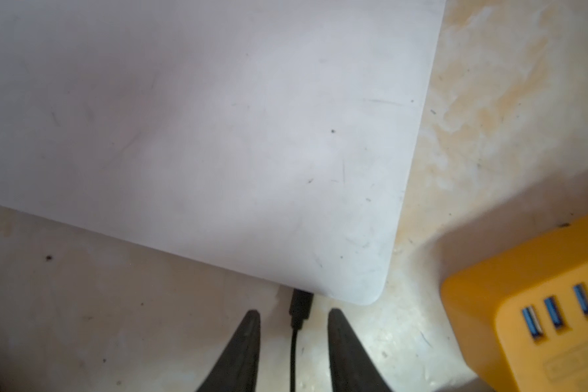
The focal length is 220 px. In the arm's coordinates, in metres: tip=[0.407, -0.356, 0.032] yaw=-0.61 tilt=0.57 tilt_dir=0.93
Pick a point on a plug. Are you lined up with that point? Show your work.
Plug: pixel (301, 304)
Going straight down, the gripper lands at: (290, 312)
Error right in the picture ≈ 0.006 m
Error up in the picture ≈ 0.004 m
Picture right, in the arm's axes = (cos(yaw), sin(yaw)) = (cos(-0.61), sin(-0.61)) = (0.820, -0.573)
Picture up, in the arm's axes = (-sin(yaw), cos(yaw)) = (0.573, 0.820)
Move = error right × picture right + error up × picture up = 0.006 × (0.820, -0.573) + 0.004 × (0.573, 0.820) = (0.007, 0.000) m
Goal = tip + move = (0.407, -0.356) + (0.007, 0.000) = (0.414, -0.356) m
Distance to move = √(0.007² + 0.000²) = 0.007 m
Lined up (within 0.02 m)? 0.007 < 0.02, so yes
